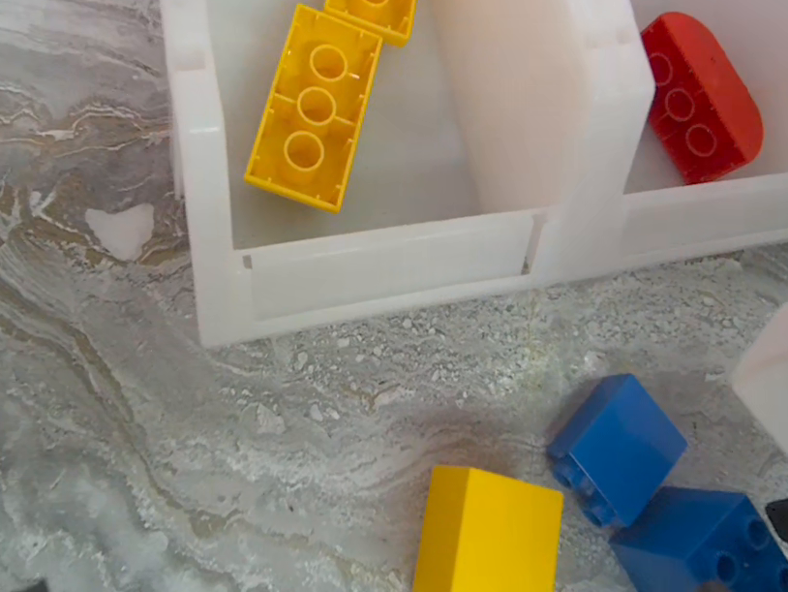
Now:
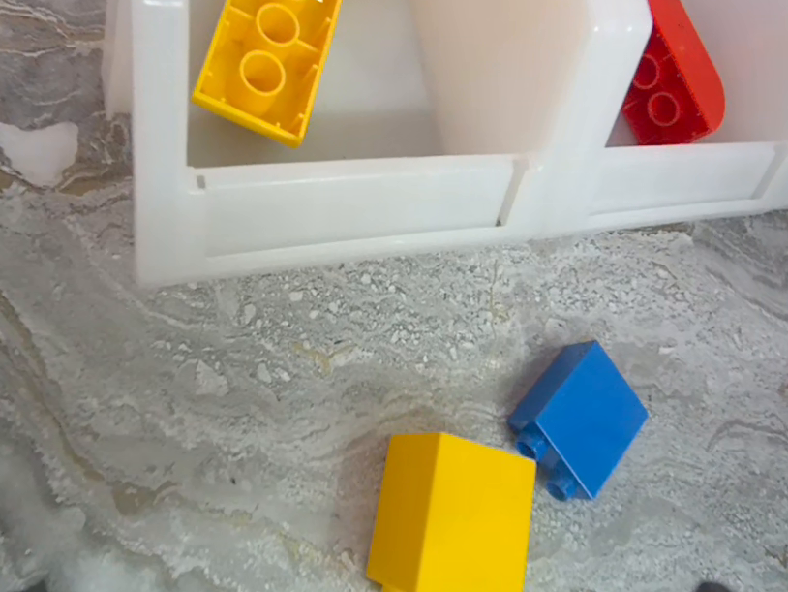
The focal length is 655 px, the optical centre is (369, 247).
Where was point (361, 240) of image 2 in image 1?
[392, 297]
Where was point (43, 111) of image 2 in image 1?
[124, 196]
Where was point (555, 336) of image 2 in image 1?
[594, 368]
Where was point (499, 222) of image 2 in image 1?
[524, 270]
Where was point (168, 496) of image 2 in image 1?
[236, 522]
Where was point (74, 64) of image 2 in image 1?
[148, 152]
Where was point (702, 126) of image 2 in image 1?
[739, 157]
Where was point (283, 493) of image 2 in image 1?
[335, 519]
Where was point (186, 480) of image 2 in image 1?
[250, 508]
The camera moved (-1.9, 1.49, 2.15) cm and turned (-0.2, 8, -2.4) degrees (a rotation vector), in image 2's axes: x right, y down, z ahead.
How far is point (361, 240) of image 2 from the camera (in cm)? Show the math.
Same point in image 1: (392, 297)
Lens distortion: small
Without the rotation = (392, 297) rotated by (0.2, -8, 2.4) degrees = (298, 294)
Disparity in x = 298 − 361 = -63 px
Pixels from centre = 298 − 369 = -71 px
Depth = (focal length × move right − pixels from centre × move ahead) / disparity = (655 × (-1.9) − (-71) × 2.15) / (-63) = (-1244.5 − (-152.65)) / (-63) = -1091.85 / (-63) = 17.3 cm
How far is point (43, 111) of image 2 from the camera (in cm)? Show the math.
Same point in image 1: (124, 196)
Lens distortion: small, but non-square pixels can throw off triangulation
Estimated depth ≈ 18.3 cm
